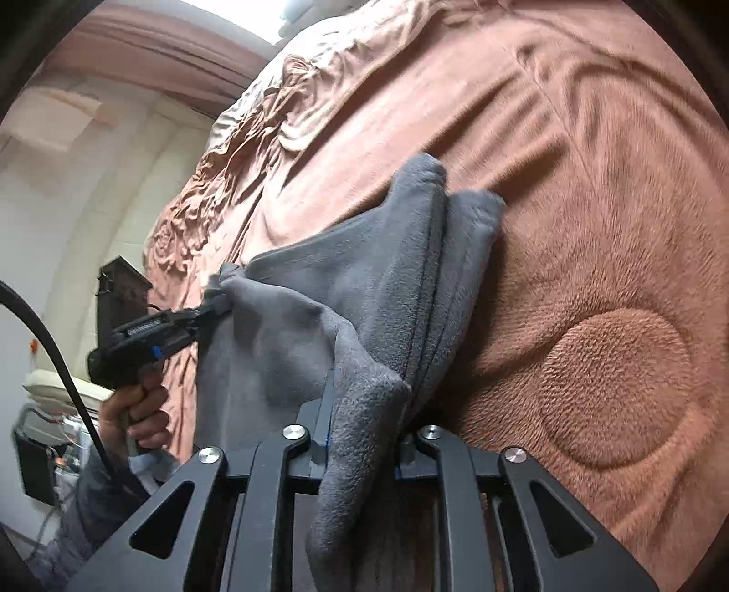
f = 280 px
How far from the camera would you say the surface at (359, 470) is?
~70 mm

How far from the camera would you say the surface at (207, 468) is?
~62 mm

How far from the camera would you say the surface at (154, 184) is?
~1096 mm

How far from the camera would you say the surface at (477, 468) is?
~67 mm

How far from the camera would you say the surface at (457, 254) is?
~100 mm

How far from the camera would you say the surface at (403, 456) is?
~78 mm

